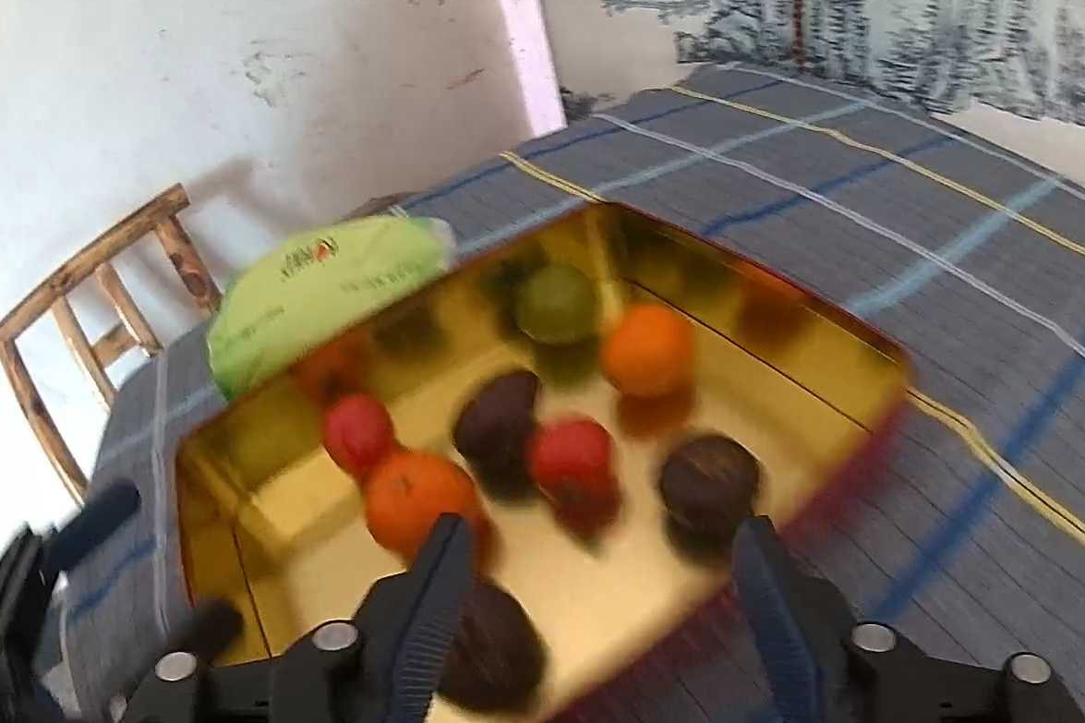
(1) Any idea how wide the orange fruit @ x=646, y=356 is? Measure in millimeters.
Solution: I'd estimate 37 millimetres.
(2) How far is the red fruit @ x=355, y=427 from me, looking through this camera? Measure in millimeters.
Solution: Roughly 212 millimetres.
